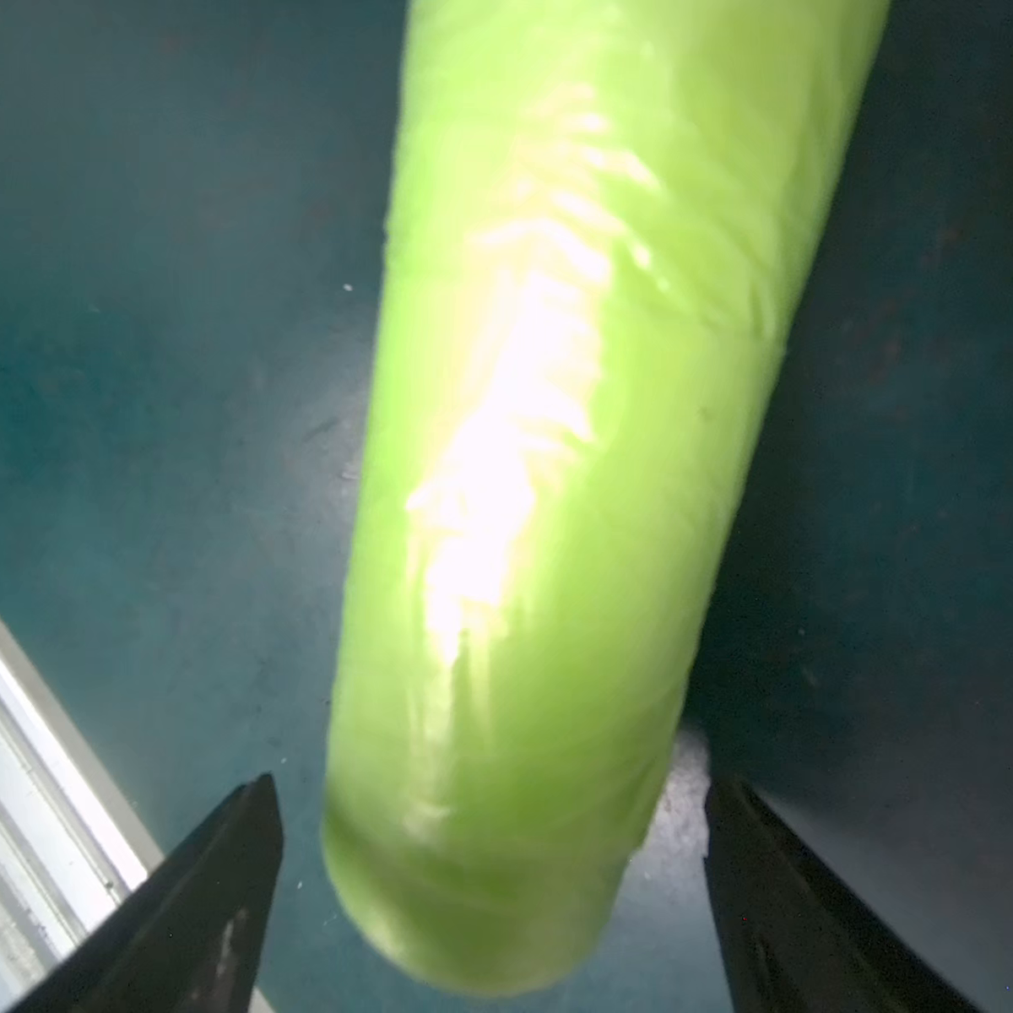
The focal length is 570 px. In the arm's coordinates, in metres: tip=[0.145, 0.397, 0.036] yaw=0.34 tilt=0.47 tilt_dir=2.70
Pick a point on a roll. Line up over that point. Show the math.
Roll: pixel (566, 490)
Where the gripper would land: (502, 827)
Gap right in the image ≈ 0.013 m
Gap up in the image ≈ 0.056 m
Image right, in the arm's axes = (cos(yaw), sin(yaw)) = (cos(0.34), sin(0.34)) = (0.943, 0.333)
Image up, in the arm's axes = (-sin(yaw), cos(yaw)) = (-0.333, 0.943)
Move = gap right × image right + gap up × image up = 0.013 × (0.943, 0.333) + 0.056 × (-0.333, 0.943) = (-0.006, 0.057) m
Target = tip + move = (0.145, 0.397) + (-0.006, 0.057) = (0.139, 0.454) m
Length of the move = √((-0.006)² + 0.057²) = 0.057 m
Lined up before moving (within 0.02 m)? 0.057 ≥ 0.02, so no
